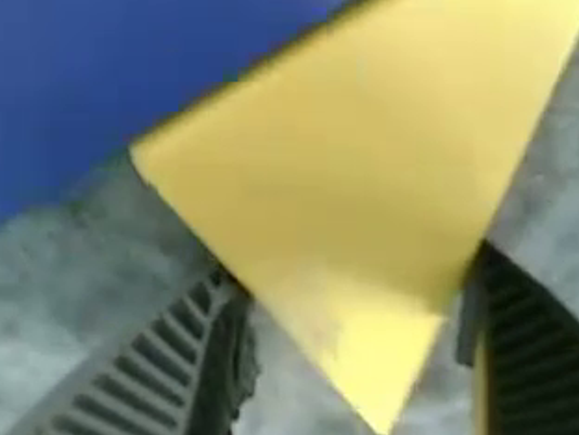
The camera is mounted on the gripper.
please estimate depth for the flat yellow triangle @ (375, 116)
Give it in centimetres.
about 10.1 centimetres
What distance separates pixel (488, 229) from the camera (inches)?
about 4.7 inches
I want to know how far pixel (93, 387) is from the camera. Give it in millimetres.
about 98 millimetres
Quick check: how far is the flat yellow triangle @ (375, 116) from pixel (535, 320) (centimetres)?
about 3.4 centimetres
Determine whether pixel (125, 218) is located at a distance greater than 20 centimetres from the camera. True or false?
false
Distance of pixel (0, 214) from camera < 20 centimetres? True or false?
true
